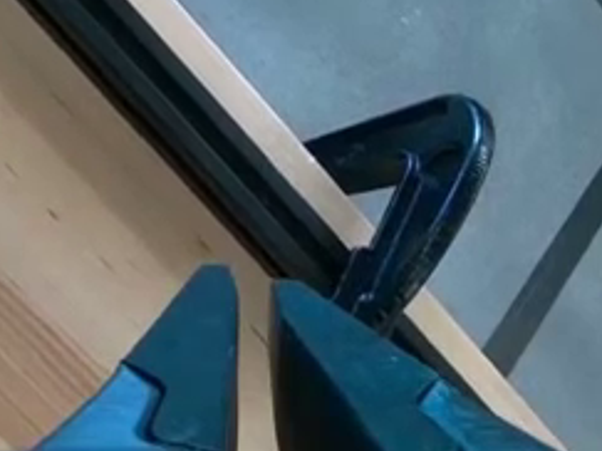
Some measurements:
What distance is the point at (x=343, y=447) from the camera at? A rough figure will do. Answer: around 8 cm
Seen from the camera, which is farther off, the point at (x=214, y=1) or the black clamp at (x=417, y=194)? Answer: the point at (x=214, y=1)
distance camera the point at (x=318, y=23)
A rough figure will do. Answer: around 135 cm
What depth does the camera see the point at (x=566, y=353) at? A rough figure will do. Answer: around 156 cm
